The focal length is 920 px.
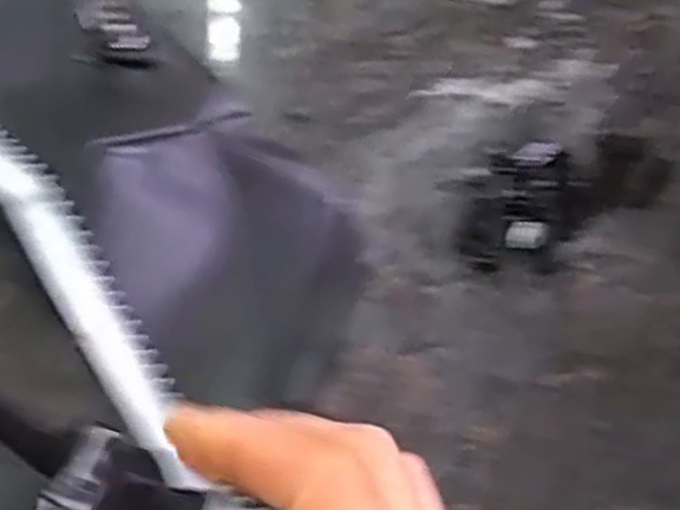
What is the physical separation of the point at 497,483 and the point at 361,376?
7.2cm

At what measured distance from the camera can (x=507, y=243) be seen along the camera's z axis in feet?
1.36

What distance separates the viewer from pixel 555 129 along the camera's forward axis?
0.44 metres

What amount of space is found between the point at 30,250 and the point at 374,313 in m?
0.14

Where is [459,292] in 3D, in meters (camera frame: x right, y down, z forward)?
(0.054, 0.017, 0.405)

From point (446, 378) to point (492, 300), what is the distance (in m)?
0.04

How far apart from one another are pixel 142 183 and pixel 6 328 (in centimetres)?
9.3

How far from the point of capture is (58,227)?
37.1cm

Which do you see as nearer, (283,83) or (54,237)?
(54,237)

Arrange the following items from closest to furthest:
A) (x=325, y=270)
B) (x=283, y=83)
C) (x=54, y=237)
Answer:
(x=54, y=237), (x=325, y=270), (x=283, y=83)

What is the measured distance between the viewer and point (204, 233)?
1.317 feet

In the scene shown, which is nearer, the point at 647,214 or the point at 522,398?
the point at 522,398

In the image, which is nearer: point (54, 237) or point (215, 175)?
point (54, 237)

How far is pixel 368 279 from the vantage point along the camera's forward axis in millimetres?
408

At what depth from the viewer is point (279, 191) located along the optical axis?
0.42m

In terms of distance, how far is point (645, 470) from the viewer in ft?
1.18

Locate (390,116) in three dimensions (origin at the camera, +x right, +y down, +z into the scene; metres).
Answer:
(0.025, -0.067, 0.451)

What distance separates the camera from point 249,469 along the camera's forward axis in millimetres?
208

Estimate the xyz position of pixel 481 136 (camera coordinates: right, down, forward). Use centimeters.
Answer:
(6.9, -5.7, 44.6)

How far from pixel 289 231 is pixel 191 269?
1.89 inches

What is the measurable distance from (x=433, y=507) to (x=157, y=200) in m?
0.21

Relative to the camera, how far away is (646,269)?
0.40 m

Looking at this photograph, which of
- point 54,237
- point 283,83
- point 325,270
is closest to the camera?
point 54,237
